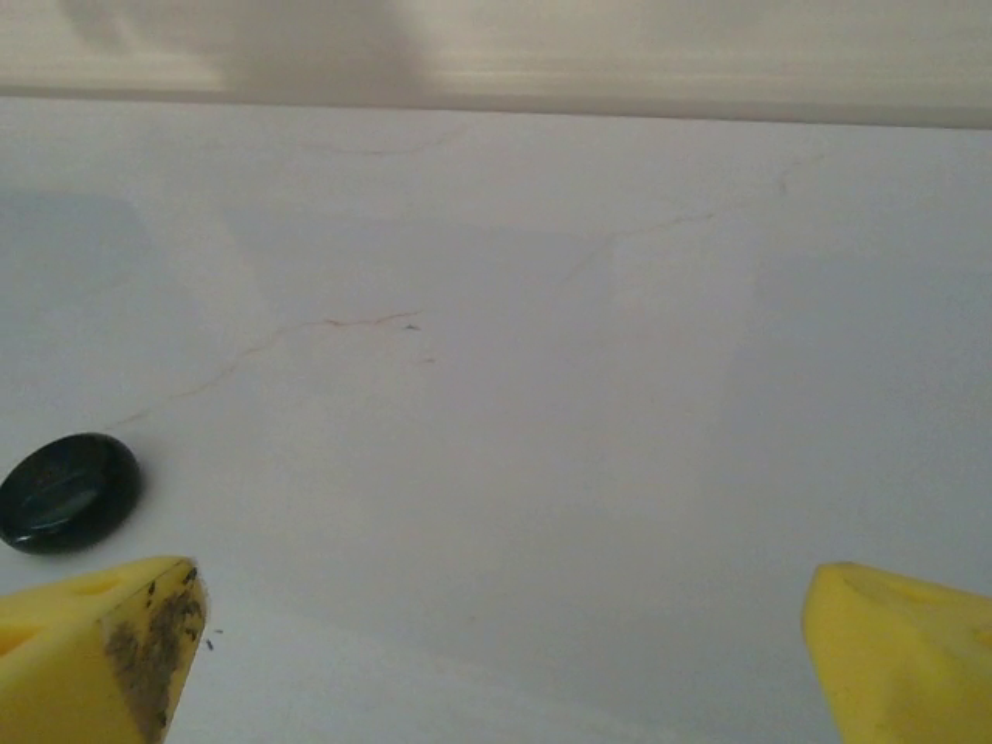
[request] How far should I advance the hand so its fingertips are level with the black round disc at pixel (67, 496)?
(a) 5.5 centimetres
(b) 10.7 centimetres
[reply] (b)
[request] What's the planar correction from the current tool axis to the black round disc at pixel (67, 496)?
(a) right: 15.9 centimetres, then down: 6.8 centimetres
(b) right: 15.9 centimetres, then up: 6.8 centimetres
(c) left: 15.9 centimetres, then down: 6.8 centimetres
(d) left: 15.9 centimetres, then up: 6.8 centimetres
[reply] (c)
